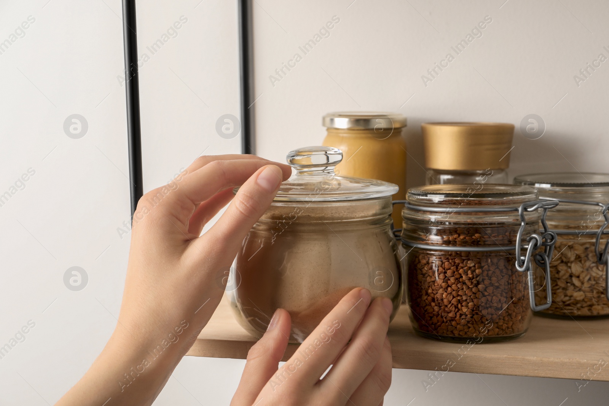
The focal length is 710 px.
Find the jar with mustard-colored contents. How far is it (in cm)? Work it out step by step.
Location: (370, 148)
Edge pixels: (341, 112), (405, 191)
Apparent size = √((405 − 341)² + (191 − 112)²) = 102 px
Actual size ≈ 8.6 cm
Distance from the camera = focal length × actual size / apparent size = 710 × 8.6 / 102 = 59.9 cm
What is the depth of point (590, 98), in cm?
60.8
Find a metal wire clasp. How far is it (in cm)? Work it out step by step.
Location: (534, 247)
Edge pixels: (535, 201), (536, 311)
Apparent size = √((536 − 535)² + (311 − 201)²) = 110 px
Actual size ≈ 7.4 cm
Distance from the camera = focal length × actual size / apparent size = 710 × 7.4 / 110 = 47.8 cm
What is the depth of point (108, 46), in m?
0.79
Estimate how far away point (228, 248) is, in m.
0.44
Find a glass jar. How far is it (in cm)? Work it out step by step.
Location: (316, 247)
Edge pixels: (246, 329), (371, 179)
Apparent size = √((371 − 246)² + (329 − 179)²) = 195 px
Actual size ≈ 12.8 cm
Distance from the camera = focal length × actual size / apparent size = 710 × 12.8 / 195 = 46.6 cm
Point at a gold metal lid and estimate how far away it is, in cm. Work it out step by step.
Location: (467, 145)
Edge pixels: (423, 144), (511, 145)
Apparent size = √((511 − 423)² + (145 − 144)²) = 88 px
Actual size ≈ 7.1 cm
Distance from the camera = focal length × actual size / apparent size = 710 × 7.1 / 88 = 57.3 cm
